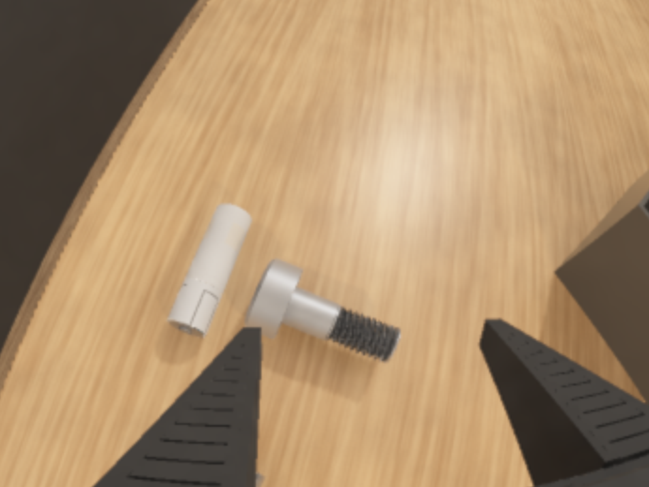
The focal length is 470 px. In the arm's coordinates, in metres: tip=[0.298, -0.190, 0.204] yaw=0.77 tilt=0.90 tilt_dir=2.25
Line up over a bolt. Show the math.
Bolt: pixel (315, 314)
Where the gripper would land if lowered straight down: (300, 403)
Gap right in the picture: about 0.004 m
Gap up in the picture: about 0.039 m
Picture right, in the arm's axes = (cos(yaw), sin(yaw)) = (cos(0.77), sin(0.77)) = (0.718, 0.696)
Picture up, in the arm's axes = (-sin(yaw), cos(yaw)) = (-0.696, 0.718)
Move = gap right * picture right + gap up * picture up = 0.004 * (0.718, 0.696) + 0.039 * (-0.696, 0.718) = (-0.024, 0.031) m
New position = tip + move = (0.298, -0.190) + (-0.024, 0.031) = (0.274, -0.159) m
Distance to move = sqrt((-0.024)^2 + 0.031^2) = 0.039 m
Lined up already (within 0.02 m)? 0.039 >= 0.02, so no
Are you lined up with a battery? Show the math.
Battery: pixel (209, 271)
Where the gripper would land if lowered straight down: (300, 403)
Gap right in the picture: about -0.047 m
Gap up in the picture: about 0.062 m
Picture right, in the arm's axes = (cos(yaw), sin(yaw)) = (cos(0.77), sin(0.77)) = (0.718, 0.696)
Picture up, in the arm's axes = (-sin(yaw), cos(yaw)) = (-0.696, 0.718)
Move = gap right * picture right + gap up * picture up = -0.047 * (0.718, 0.696) + 0.062 * (-0.696, 0.718) = (-0.077, 0.012) m
New position = tip + move = (0.298, -0.190) + (-0.077, 0.012) = (0.221, -0.178) m
Distance to move = sqrt((-0.077)^2 + 0.012^2) = 0.078 m
Lined up (within 0.02 m)? 0.078 >= 0.02, so no
